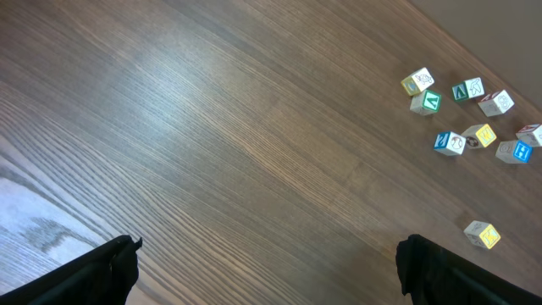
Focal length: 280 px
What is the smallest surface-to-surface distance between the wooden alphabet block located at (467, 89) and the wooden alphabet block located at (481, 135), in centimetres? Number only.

4.6

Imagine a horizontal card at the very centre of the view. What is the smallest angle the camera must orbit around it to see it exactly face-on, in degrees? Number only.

10

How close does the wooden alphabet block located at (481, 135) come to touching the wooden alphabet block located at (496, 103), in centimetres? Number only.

3.6

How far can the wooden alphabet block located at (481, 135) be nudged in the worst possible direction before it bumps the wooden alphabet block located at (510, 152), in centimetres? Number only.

3.7

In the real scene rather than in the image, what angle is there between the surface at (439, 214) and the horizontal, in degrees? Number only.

0

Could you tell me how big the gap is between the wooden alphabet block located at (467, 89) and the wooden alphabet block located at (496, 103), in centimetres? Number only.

2.0

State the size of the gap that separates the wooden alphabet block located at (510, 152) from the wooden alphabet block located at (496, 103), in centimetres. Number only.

4.8

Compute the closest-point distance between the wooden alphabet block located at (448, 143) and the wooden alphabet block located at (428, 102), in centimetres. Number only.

3.6

